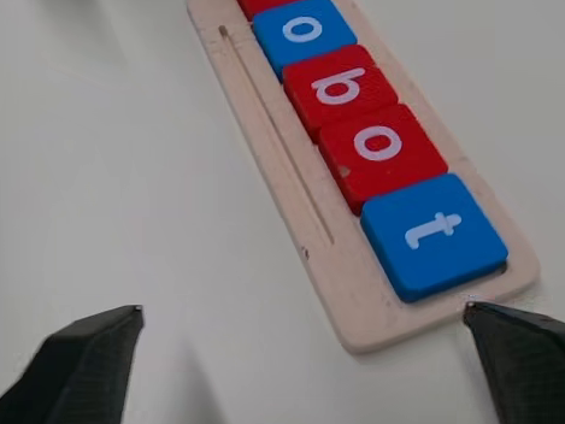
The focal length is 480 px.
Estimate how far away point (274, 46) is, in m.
0.165
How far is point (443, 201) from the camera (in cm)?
13.1
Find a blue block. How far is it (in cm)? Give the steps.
Location: (434, 240)
Edge pixels: (379, 256), (485, 216)
Apparent size = √((485 − 379)² + (256 − 216)²) = 113 px
Actual size ≈ 3.1 cm
Depth = focal length × actual size / apparent size = 480 × 3.1 / 113 = 13.2 cm
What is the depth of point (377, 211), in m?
0.132
